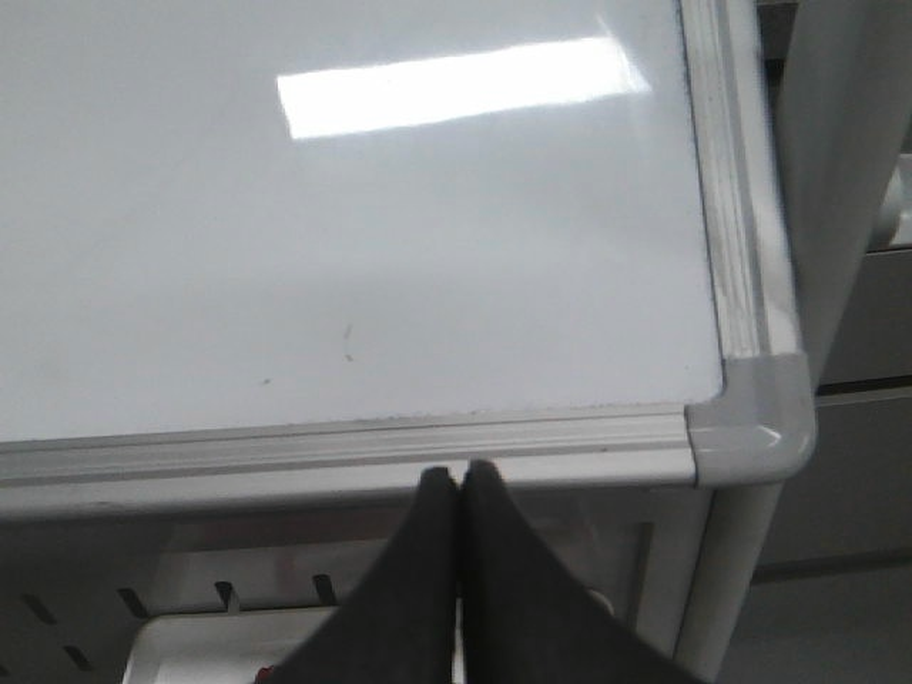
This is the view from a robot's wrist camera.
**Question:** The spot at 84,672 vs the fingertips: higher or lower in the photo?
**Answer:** lower

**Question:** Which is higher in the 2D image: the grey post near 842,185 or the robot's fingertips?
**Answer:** the grey post near 842,185

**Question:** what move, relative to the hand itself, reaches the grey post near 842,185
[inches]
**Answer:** 3.6 inches right, 1.7 inches up, 2.8 inches forward

